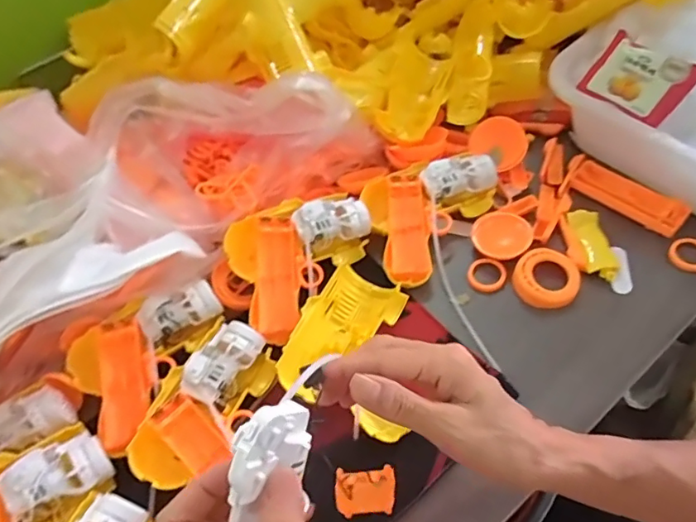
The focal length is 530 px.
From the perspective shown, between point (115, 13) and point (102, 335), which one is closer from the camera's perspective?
point (102, 335)

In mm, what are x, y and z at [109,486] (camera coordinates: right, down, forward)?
(-181, 173, 407)

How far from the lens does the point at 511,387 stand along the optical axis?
418 millimetres

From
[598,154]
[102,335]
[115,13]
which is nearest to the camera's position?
[102,335]

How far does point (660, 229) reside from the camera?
0.481m

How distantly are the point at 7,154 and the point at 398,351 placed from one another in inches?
16.22

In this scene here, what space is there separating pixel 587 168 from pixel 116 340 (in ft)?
1.577

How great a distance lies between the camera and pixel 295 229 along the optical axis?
0.497 metres

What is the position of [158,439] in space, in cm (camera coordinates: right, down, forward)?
(-14.5, 13.8, 40.9)

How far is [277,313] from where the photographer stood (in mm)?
472

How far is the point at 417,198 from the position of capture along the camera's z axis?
0.529 m

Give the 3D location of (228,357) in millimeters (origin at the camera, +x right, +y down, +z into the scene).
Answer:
(-96, 79, 428)

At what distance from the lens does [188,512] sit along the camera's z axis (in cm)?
23.6

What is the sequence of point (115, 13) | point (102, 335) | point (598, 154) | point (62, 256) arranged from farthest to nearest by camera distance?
point (115, 13) → point (598, 154) → point (102, 335) → point (62, 256)

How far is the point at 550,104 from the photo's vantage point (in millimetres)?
575

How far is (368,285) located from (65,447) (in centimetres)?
27.4

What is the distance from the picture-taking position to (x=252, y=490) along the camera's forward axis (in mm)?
231

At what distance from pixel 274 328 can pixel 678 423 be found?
21.41 inches

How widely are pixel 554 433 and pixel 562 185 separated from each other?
0.314m

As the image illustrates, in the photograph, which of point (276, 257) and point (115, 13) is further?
point (115, 13)

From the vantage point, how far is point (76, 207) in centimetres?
42.9

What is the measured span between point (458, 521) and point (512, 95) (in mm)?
439

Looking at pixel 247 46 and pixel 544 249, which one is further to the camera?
pixel 247 46
